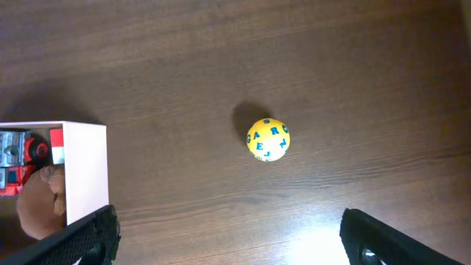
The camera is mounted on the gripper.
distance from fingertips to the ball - 254 mm
